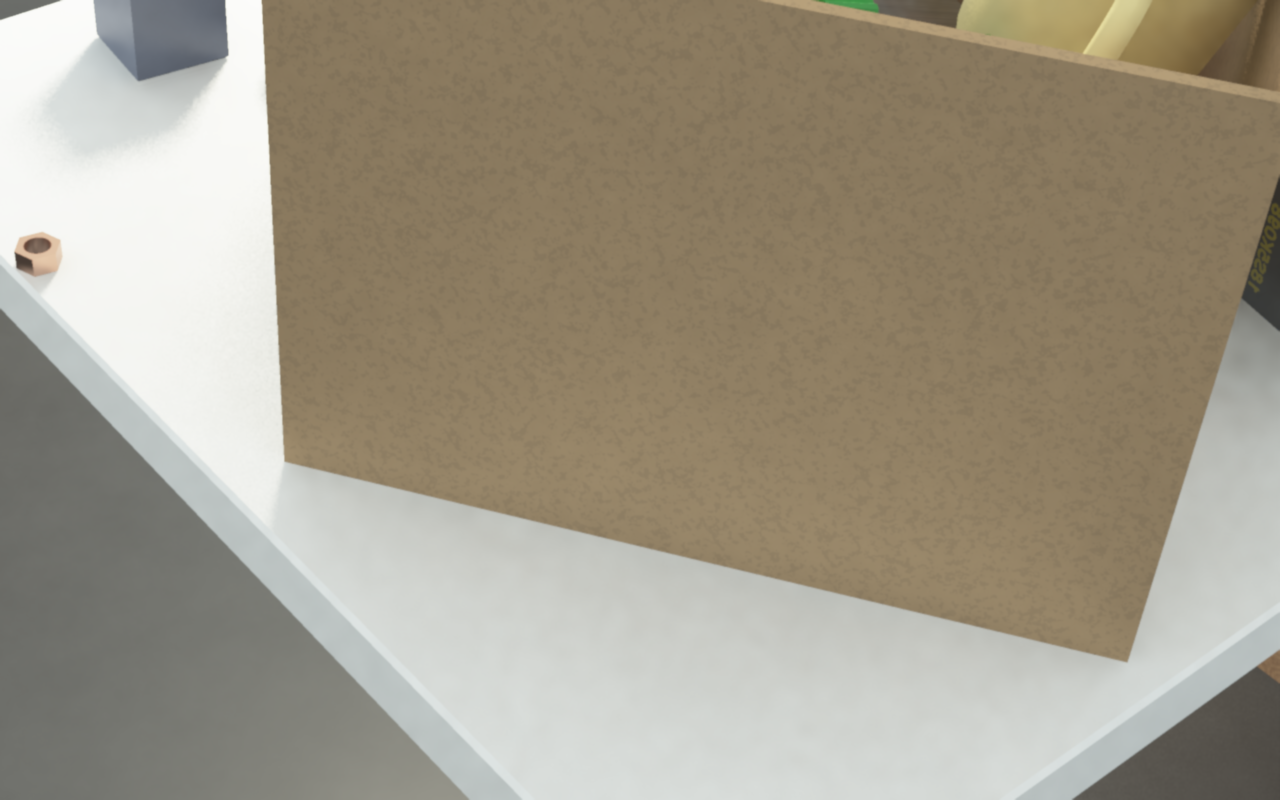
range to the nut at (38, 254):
85.0 cm
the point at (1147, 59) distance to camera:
69.8 cm
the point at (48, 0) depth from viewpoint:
216.3 cm
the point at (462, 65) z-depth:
65.7 cm
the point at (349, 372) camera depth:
74.8 cm
